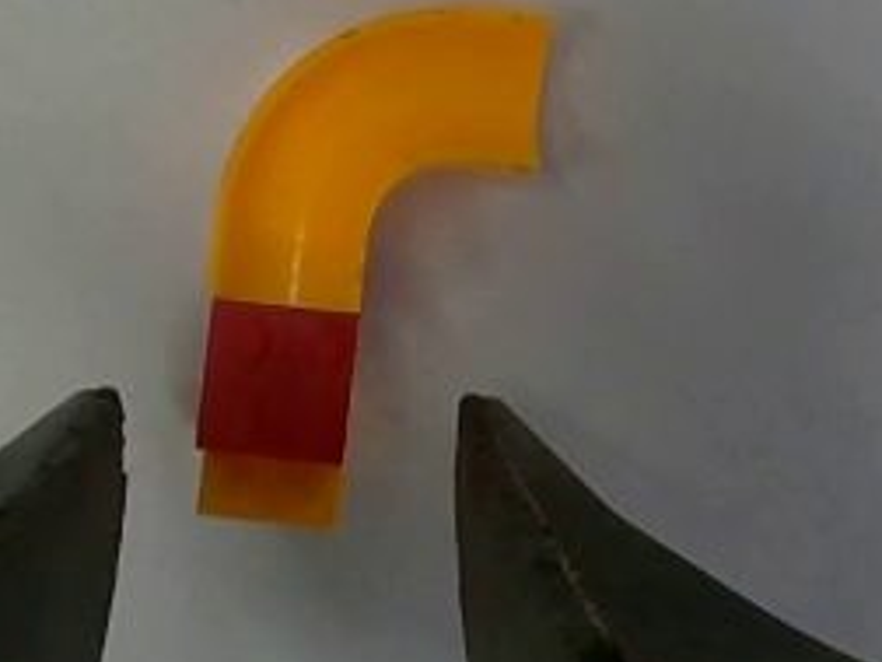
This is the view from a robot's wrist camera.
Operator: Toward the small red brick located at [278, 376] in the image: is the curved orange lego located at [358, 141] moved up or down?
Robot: down
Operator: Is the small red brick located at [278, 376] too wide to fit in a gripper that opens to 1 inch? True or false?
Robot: false
